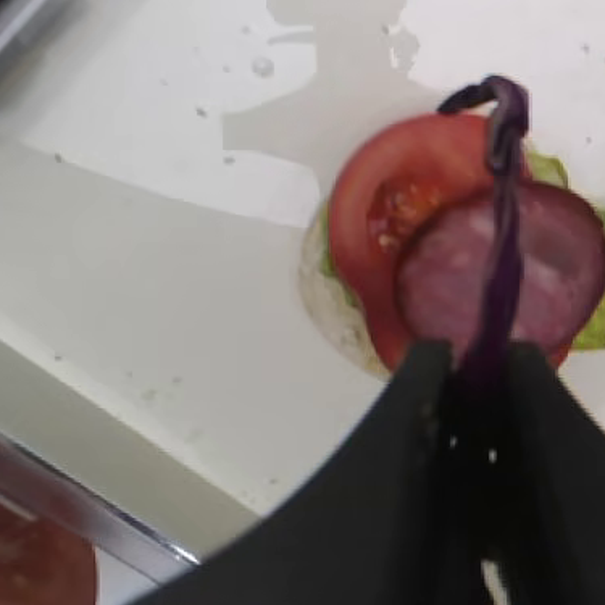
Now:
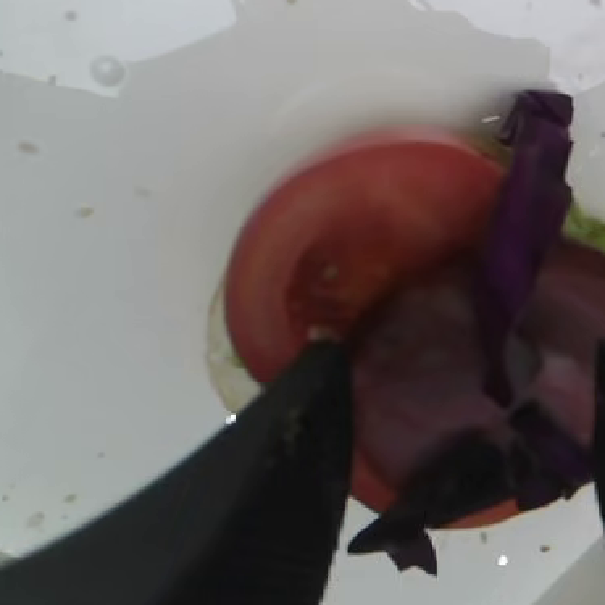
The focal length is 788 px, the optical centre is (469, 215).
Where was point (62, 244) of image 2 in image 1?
[216, 182]
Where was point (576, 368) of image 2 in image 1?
[558, 277]
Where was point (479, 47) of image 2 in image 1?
[506, 72]
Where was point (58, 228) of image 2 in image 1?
[216, 170]
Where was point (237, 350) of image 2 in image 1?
[331, 250]
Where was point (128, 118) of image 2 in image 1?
[273, 99]
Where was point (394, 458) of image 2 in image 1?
[430, 333]
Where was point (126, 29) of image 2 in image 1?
[282, 41]
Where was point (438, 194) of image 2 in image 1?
[474, 149]
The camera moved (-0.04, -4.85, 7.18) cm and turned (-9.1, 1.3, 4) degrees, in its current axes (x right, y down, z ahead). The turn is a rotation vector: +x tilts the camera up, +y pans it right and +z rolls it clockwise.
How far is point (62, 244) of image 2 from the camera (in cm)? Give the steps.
In image 1: (216, 182)
Lens distortion: small
With the camera's turn undone = (216, 182) rotated by (9.1, -1.3, -4) degrees = (185, 73)
Parallax in y = 73 - 244 = -171 px
Pixels from centre = 73 - 215 = -142 px
Depth = (focal length * move down - pixels from centre * move ahead) / parallax = (788 * (-4.85) - (-142) * 7.18) / (-171) = (-3821.8 - (-1019.56)) / (-171) = -2802.24 / (-171) = 16.4 cm
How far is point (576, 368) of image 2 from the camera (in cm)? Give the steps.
In image 1: (558, 277)
Lens distortion: small
With the camera's turn undone = (558, 277) rotated by (9.1, -1.3, -4) degrees = (540, 146)
Parallax in y = 146 - 368 = -222 px
Pixels from centre = 146 - 215 = -69 px
Depth = (focal length * move down - pixels from centre * move ahead) / parallax = (788 * (-4.85) - (-69) * 7.18) / (-222) = (-3821.8 - (-495.42)) / (-222) = -3326.38 / (-222) = 15.0 cm
